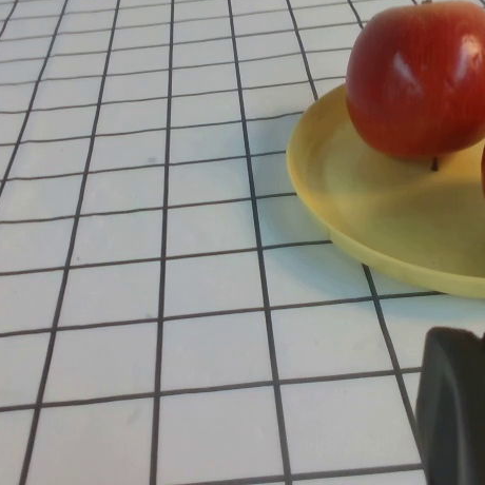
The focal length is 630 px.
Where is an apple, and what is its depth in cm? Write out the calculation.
Pixel: (427, 69)
Endpoints: (414, 6), (440, 153)
Apparent size = sqrt((440 - 414)^2 + (153 - 6)^2) = 149 px
Physical size: about 7.2 cm
Depth = focal length * physical size / apparent size = 630 * 7.2 / 149 = 30.4 cm
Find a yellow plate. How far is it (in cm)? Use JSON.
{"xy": [418, 224], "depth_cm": 31.1}
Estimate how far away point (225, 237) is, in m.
0.32
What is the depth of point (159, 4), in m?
0.55
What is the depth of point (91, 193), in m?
0.36
